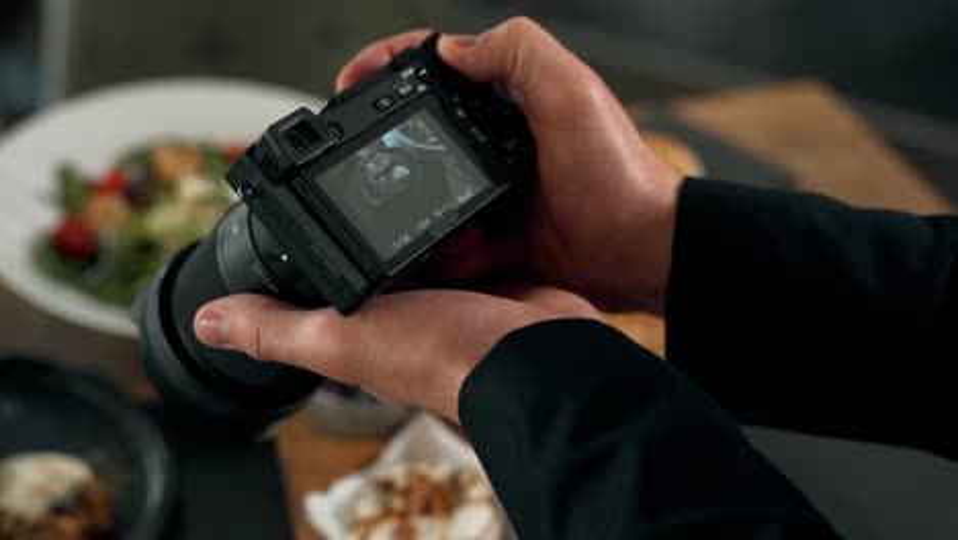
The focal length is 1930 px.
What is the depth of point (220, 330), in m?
0.747
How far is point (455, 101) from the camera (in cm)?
77.0
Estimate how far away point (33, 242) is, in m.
1.081
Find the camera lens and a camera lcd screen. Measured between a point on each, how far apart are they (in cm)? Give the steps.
Camera lens: at (211, 367), depth ≈ 77.9 cm
Camera lcd screen: at (404, 183), depth ≈ 72.9 cm
Gap in the image plane ≈ 10.7 cm
Depth gap = 77.9 - 72.9 = 5.0 cm
Total distance = √(gap in the image plane² + depth gap²) = √(10.7² + 5.0²) = 11.8 cm
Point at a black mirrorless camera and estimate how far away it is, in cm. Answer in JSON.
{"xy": [332, 223], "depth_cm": 70.3}
